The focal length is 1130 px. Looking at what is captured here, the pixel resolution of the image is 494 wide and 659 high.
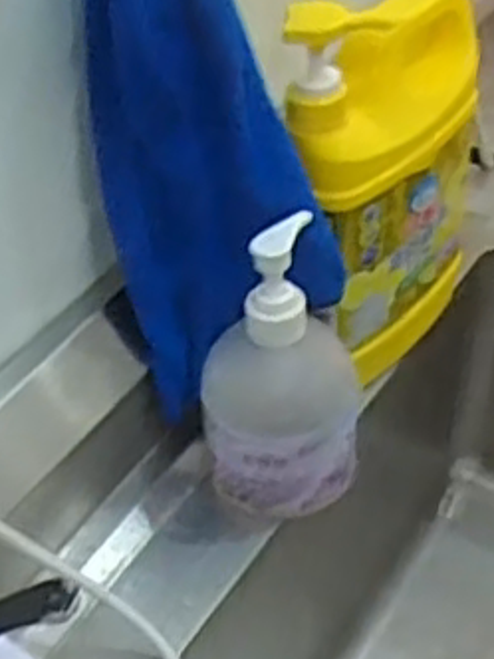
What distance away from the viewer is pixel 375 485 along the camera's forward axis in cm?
93.8

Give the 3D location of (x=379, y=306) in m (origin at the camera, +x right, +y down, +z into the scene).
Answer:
(0.080, -0.014, 0.683)

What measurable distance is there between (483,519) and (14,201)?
55.9cm

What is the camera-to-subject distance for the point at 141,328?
63.4cm

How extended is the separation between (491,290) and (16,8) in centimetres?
47.7

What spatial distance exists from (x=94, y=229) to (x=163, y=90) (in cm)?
9.2

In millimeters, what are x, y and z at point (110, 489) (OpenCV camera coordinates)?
(-80, 93, 655)

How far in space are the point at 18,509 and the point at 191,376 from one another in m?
0.124

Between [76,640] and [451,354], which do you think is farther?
[451,354]

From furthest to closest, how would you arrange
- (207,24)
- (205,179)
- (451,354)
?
(451,354) > (205,179) > (207,24)

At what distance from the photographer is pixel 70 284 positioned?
604mm

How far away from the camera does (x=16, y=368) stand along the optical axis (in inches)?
23.63

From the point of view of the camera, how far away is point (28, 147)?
1.805ft

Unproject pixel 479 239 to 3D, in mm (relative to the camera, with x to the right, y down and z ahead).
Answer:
(174, -67, 853)

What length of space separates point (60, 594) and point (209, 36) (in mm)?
262

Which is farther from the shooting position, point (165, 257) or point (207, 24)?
point (165, 257)

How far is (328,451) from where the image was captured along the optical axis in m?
0.623

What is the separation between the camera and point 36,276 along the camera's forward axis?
589 millimetres

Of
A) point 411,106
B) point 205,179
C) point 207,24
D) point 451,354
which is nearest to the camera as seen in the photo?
point 207,24

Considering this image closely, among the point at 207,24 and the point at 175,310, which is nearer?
the point at 207,24

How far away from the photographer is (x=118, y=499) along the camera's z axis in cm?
65.6

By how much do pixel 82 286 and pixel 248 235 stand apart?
0.095m

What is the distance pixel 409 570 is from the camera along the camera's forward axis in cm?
92.7
